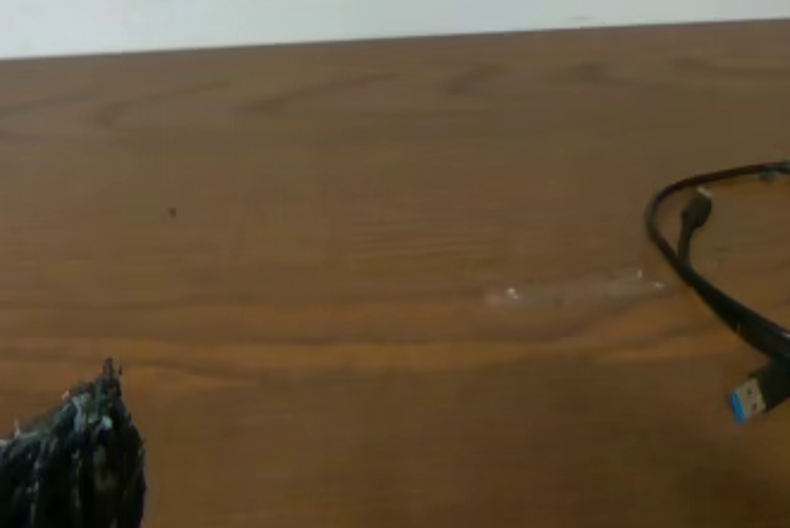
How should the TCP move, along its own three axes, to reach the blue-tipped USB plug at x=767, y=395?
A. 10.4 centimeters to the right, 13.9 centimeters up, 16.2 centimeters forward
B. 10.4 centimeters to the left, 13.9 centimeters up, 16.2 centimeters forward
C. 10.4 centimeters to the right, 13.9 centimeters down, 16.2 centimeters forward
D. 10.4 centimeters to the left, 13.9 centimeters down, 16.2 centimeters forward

C.

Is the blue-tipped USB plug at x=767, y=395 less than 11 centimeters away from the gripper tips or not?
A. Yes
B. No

B.

